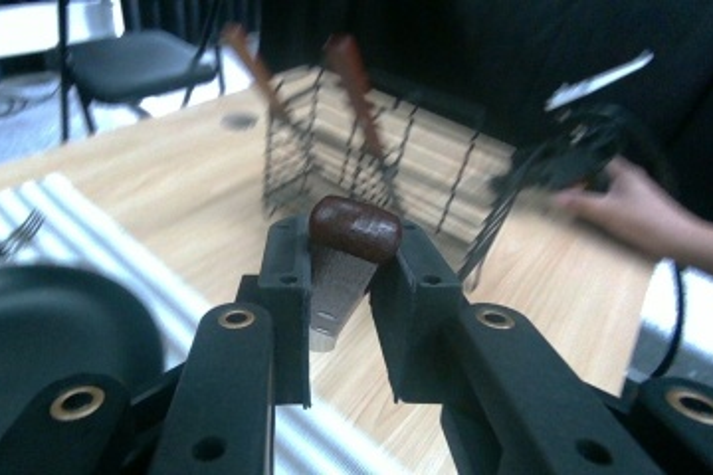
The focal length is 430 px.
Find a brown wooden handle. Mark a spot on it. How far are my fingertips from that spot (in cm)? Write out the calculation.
Where the fingertips would meet: at (337, 266), depth ~ 11.4 cm
Brown wooden handle: at (355, 228), depth ~ 8.7 cm
Forward = object depth - fingertip depth = 8.7 - 11.4 = -2.7 cm
Right of the fingertips ~ 0.1 cm
Down from the fingertips ~ -0.9 cm
Total distance = sqrt(forward**2 + right**2 + down**2) = sqrt((-2.7)**2 + 0.1**2 + (-0.9)**2) = 2.8 cm
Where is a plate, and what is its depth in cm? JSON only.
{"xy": [8, 329], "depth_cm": 30.4}
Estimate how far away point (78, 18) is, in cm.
175.8
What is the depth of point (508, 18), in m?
1.264
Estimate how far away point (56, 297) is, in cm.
32.4
